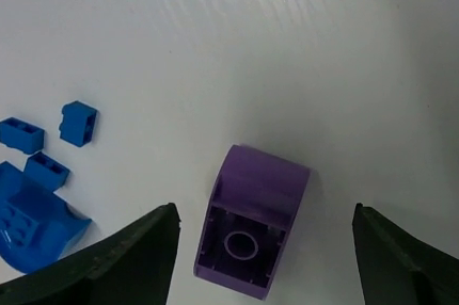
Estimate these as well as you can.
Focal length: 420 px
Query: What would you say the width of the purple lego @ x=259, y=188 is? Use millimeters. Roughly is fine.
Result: 31mm.
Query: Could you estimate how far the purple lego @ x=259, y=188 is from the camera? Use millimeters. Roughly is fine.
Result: 151mm.
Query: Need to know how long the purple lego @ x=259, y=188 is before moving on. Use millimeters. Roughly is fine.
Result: 56mm.
